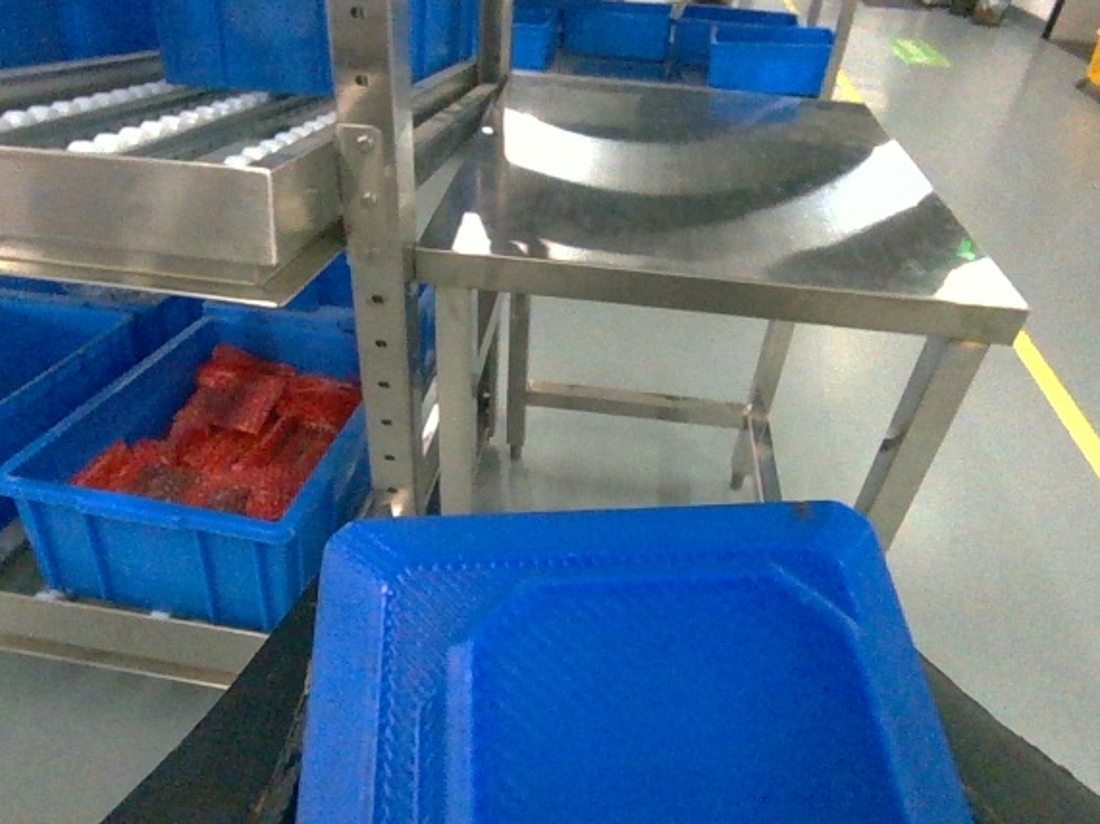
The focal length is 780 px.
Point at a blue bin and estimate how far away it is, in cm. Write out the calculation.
Position in the image: (707, 661)
Edge pixels: (313, 663), (917, 663)
Size in the image = 917 − 313 = 604 px
Physical size ≈ 5.0 cm
Distance from the camera = focal length × physical size / size in the image = 780 × 5.0 / 604 = 6.5 cm
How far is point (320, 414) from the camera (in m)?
1.139
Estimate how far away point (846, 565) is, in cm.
6.5
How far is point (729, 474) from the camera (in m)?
1.653
